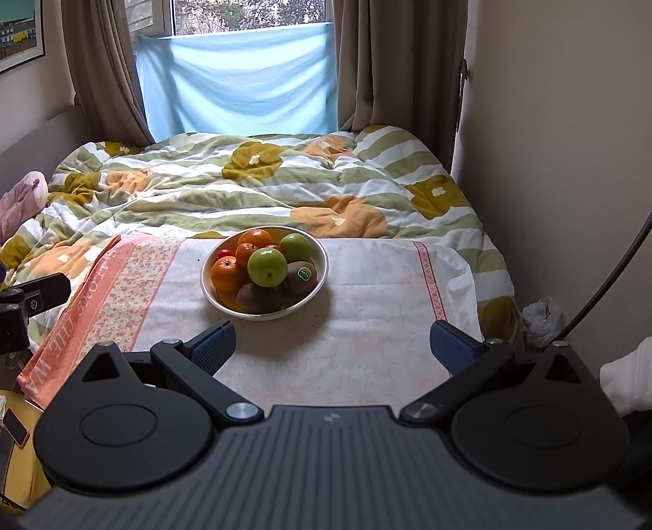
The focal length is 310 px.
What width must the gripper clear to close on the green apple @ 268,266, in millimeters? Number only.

54

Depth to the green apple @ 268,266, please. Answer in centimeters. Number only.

39.1

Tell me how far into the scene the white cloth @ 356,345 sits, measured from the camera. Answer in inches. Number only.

15.4

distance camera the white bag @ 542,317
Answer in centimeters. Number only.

70.5

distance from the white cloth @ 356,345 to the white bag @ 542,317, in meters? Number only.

0.659

